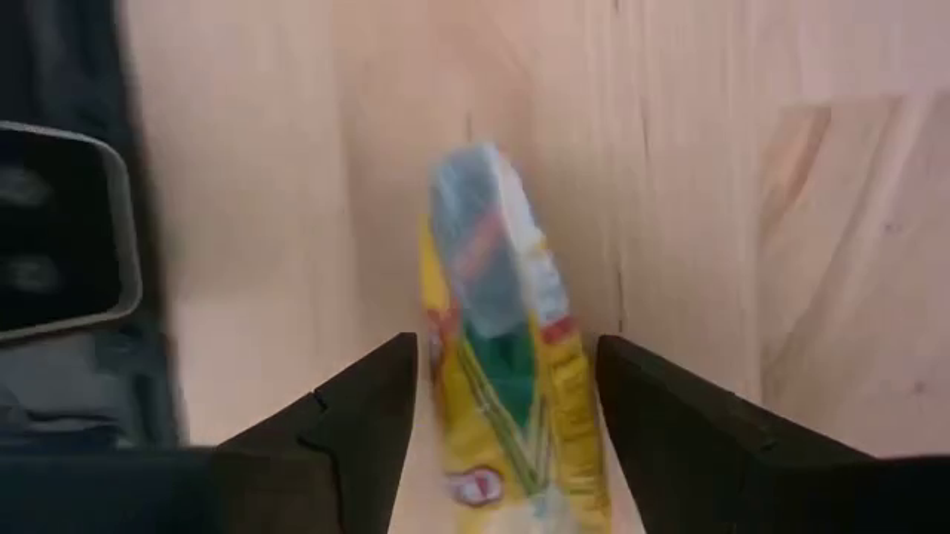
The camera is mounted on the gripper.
How far back from the lens is the yellow-green crayon box at (505, 377)? Roughly is fine.
Looks like 9 cm.

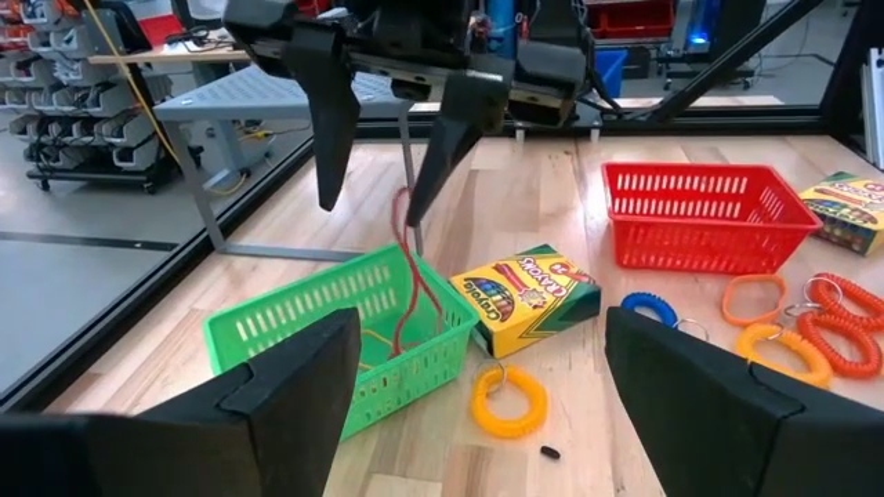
How far back from the lens is the green tray at (404, 387)? Roughly is fine.
Looks like 28 cm.

